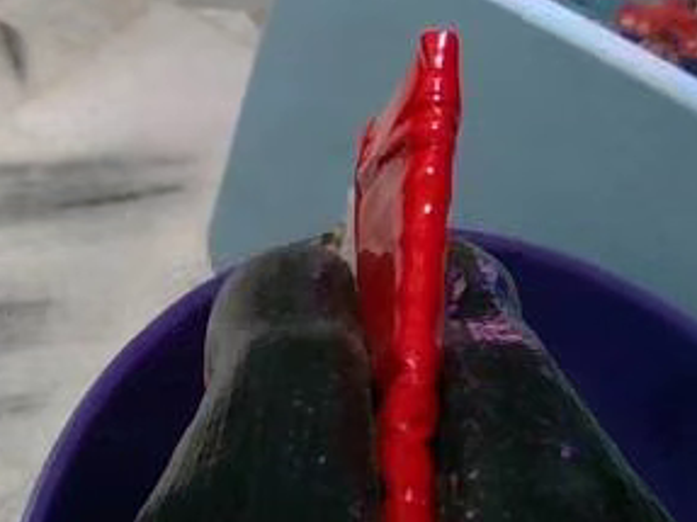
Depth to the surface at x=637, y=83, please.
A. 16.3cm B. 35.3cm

B.

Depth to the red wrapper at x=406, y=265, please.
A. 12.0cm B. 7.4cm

B.

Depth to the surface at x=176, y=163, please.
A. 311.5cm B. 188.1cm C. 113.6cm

C.

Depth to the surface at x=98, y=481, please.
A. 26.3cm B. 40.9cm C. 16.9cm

A.

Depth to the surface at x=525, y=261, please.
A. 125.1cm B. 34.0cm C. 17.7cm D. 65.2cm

B.

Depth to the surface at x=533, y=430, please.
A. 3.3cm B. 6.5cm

B.

